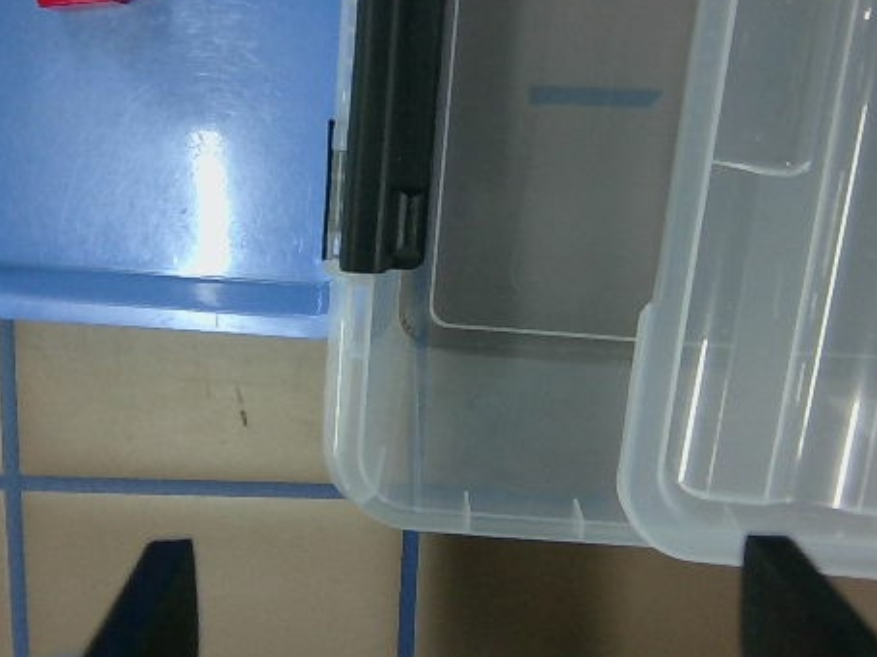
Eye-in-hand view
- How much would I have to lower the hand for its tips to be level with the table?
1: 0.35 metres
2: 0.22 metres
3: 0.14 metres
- 1
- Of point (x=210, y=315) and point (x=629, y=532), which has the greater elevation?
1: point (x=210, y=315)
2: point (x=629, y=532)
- 2
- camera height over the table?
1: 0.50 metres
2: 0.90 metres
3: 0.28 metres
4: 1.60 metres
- 1
